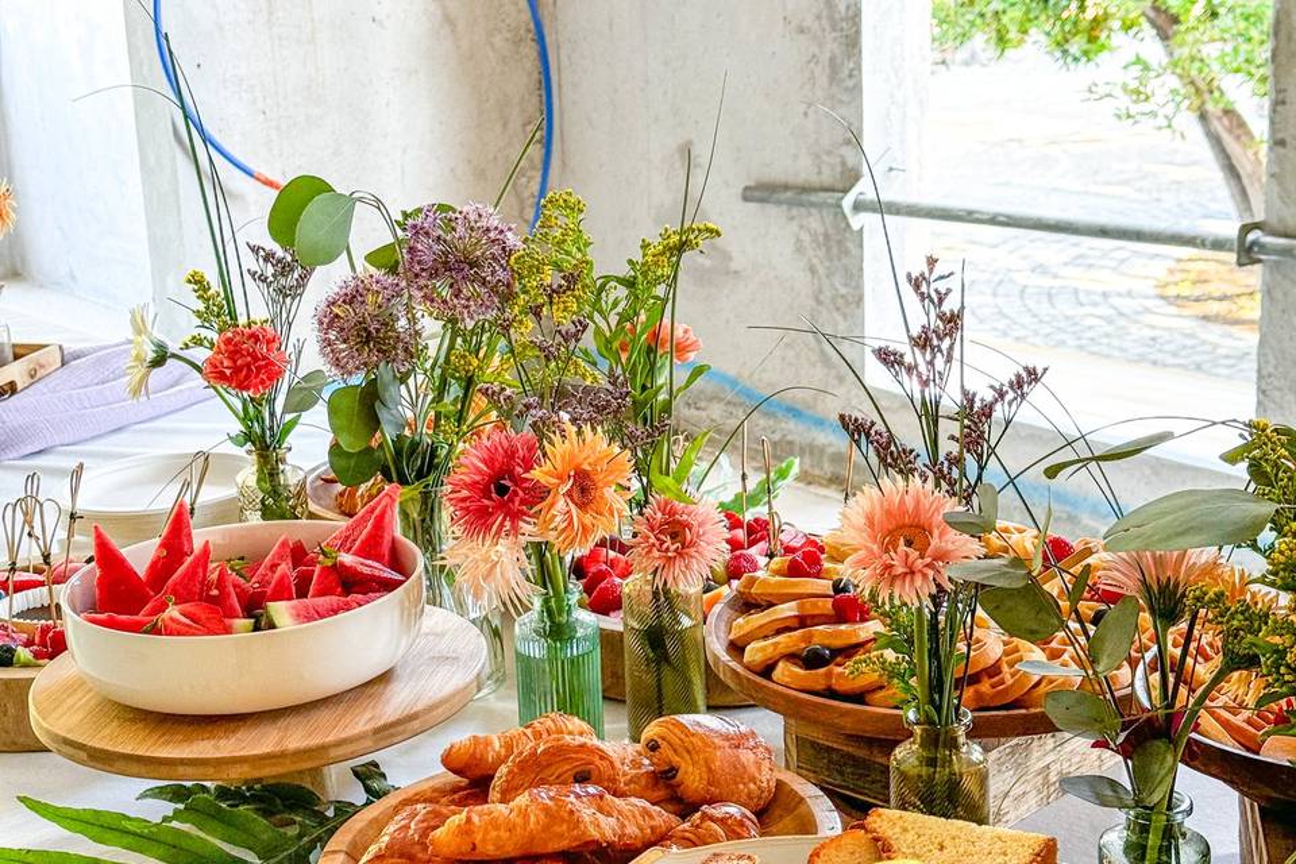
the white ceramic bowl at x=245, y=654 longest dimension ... 0.27 m
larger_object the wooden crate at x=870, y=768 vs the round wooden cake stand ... the round wooden cake stand
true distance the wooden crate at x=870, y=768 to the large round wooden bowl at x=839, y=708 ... 0.07 m
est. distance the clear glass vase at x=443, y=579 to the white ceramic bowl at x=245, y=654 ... 0.34 m
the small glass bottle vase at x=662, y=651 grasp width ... 0.06 m
